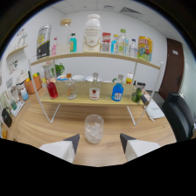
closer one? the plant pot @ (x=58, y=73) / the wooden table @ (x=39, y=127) It's the wooden table.
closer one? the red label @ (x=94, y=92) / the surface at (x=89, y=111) It's the red label @ (x=94, y=92).
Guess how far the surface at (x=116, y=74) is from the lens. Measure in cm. 204.3 cm, roughly.
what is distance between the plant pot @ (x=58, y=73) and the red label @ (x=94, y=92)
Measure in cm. Close to 134.6 cm.
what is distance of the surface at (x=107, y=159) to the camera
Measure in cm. 23.1 cm from the camera.
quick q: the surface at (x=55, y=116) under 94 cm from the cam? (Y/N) Y
